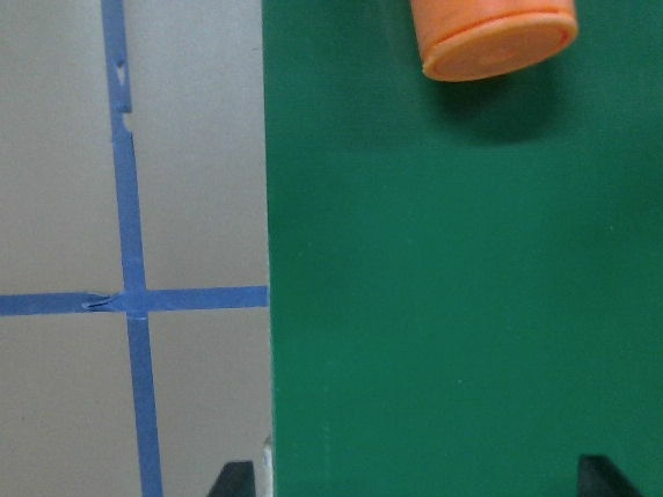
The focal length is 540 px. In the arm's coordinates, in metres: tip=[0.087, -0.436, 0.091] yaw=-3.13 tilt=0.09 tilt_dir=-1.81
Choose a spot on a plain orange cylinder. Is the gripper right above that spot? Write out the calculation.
Plain orange cylinder: at (470, 39)
Spot straight below the gripper: (406, 443)
Offset right in the image ~ 0.017 m
Offset up in the image ~ 0.124 m
Image right, in the arm's axes = (cos(yaw), sin(yaw)) = (cos(-3.13), sin(-3.13)) = (-1.000, -0.012)
Image up, in the arm's axes = (-sin(yaw), cos(yaw)) = (0.012, -1.000)
Move = offset right * image right + offset up * image up = 0.017 * (-1.000, -0.012) + 0.124 * (0.012, -1.000) = (-0.016, -0.124) m
New position = tip + move = (0.087, -0.436) + (-0.016, -0.124) = (0.071, -0.560) m
Distance to move = sqrt((-0.016)**2 + (-0.124)**2) = 0.125 m
Lined up (within 0.02 m)? 0.125 >= 0.02, so no
